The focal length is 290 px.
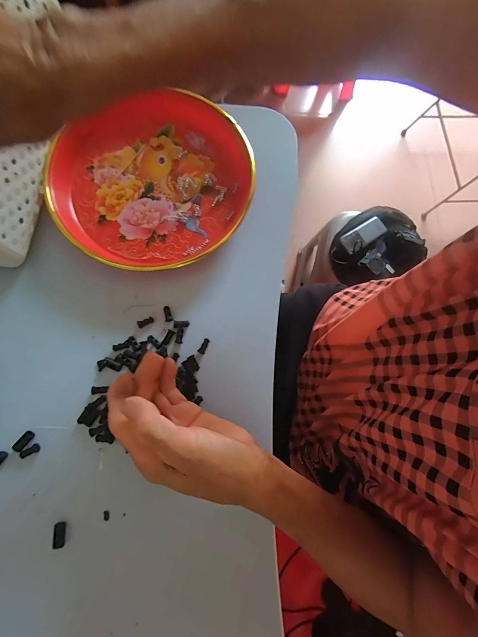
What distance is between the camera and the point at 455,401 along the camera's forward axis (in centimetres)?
18.1

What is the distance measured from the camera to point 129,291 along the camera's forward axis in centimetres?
31.0

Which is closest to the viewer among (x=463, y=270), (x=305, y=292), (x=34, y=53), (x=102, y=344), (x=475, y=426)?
(x=34, y=53)

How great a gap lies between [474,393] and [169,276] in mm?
276

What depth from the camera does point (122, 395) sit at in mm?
218

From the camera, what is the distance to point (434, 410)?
7.61 inches

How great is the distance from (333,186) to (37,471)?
1.368 meters

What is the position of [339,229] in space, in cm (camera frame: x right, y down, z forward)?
(29.5, -26.3, 84.0)

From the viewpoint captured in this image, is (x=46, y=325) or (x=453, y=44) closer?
(x=453, y=44)

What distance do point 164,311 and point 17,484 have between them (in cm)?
20.5

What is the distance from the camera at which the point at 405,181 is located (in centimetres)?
110.7

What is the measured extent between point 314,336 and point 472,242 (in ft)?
0.837

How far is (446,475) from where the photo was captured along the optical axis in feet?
0.606

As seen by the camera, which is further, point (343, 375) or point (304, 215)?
point (304, 215)

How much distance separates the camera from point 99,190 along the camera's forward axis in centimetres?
32.8

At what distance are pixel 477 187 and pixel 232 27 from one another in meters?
1.246

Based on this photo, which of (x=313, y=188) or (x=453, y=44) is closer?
(x=453, y=44)

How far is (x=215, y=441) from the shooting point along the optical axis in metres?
0.200

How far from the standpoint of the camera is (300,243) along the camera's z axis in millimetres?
1129

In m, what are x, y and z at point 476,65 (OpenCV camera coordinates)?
(0.143, -0.152, 0.172)

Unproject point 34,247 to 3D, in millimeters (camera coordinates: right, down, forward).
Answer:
(-224, -77, 313)

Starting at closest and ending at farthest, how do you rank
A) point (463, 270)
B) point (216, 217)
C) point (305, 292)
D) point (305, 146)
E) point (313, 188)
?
1. point (463, 270)
2. point (216, 217)
3. point (305, 292)
4. point (305, 146)
5. point (313, 188)

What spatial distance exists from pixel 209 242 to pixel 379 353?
0.699 feet
